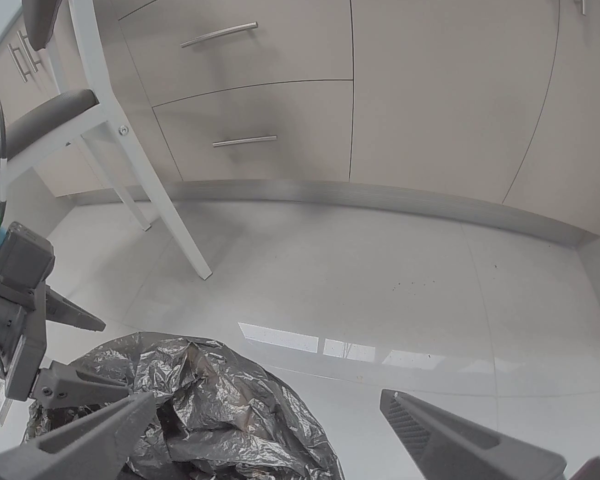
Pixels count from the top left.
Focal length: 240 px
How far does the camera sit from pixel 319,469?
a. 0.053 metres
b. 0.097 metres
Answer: b. 0.097 metres
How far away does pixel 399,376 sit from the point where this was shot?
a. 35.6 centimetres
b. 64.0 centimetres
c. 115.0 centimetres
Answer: a. 35.6 centimetres
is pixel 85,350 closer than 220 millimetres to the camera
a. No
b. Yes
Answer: a. No
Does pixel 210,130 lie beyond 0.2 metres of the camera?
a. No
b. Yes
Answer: b. Yes
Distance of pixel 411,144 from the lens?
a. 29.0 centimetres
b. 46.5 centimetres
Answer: b. 46.5 centimetres
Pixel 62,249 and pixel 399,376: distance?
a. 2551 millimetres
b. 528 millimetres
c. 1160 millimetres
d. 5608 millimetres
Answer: c. 1160 millimetres
